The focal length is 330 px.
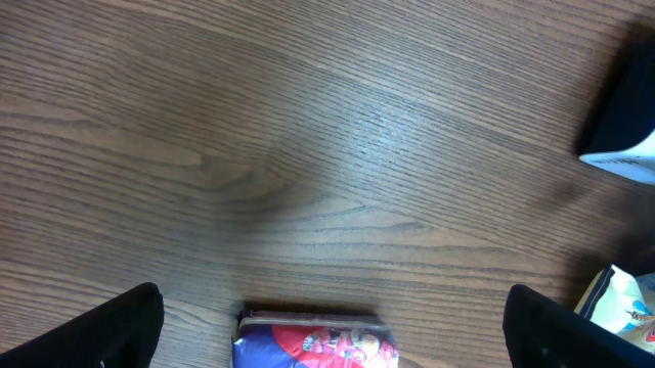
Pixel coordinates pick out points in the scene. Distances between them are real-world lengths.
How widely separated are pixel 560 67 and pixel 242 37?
0.826 feet

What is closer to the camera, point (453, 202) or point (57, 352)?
point (57, 352)

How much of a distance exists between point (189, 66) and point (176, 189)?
0.09 m

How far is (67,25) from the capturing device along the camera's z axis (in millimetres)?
226

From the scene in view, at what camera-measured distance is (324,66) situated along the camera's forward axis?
0.25 metres

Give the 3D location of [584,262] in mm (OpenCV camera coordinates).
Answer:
(237, 72, 304)

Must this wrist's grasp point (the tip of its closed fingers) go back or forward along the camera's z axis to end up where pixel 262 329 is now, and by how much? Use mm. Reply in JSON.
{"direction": "forward", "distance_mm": 145}

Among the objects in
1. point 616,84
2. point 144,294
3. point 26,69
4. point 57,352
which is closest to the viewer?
point 57,352

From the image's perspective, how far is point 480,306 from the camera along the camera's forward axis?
302mm

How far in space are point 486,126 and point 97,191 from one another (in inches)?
12.13

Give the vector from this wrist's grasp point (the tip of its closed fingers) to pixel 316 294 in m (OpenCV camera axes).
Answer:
(-0.009, 0.060, 0.187)

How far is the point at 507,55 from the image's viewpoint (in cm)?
26.0

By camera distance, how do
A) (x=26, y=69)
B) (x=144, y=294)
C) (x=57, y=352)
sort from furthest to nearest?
(x=26, y=69) > (x=144, y=294) > (x=57, y=352)

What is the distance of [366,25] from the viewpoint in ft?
0.81

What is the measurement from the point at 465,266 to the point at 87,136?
31.9 centimetres

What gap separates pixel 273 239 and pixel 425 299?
14.4 centimetres

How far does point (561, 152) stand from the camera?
28.1cm

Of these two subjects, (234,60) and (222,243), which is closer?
(234,60)

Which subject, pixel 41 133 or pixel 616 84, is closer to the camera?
pixel 41 133

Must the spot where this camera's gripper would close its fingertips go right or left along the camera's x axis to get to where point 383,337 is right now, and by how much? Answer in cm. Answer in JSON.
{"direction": "right", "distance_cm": 4.2}

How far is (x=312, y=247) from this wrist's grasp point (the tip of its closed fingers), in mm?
180

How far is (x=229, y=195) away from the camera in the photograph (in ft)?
0.85

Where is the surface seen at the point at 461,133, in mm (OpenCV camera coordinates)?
(107, -42, 268)

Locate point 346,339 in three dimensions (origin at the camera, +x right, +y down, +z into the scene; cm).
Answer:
(1.3, 11.2, 24.0)

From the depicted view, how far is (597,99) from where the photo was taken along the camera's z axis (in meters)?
0.28

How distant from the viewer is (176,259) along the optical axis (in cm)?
26.4

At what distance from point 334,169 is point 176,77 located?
5.28 inches
